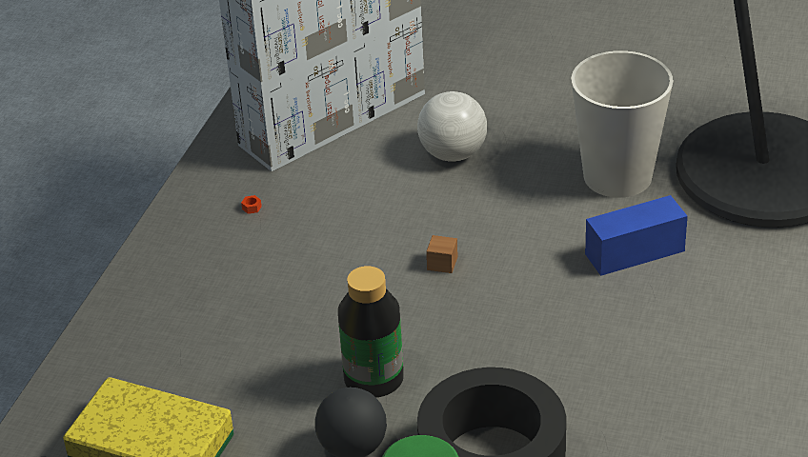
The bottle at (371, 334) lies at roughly 138 cm from the camera.
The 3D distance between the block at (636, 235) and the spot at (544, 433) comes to 26 cm.
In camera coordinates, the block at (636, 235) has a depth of 151 cm.
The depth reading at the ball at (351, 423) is 133 cm.
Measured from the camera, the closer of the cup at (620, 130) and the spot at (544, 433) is the spot at (544, 433).
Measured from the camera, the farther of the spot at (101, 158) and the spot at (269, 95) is the spot at (101, 158).
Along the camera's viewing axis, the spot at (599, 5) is 186 cm out.
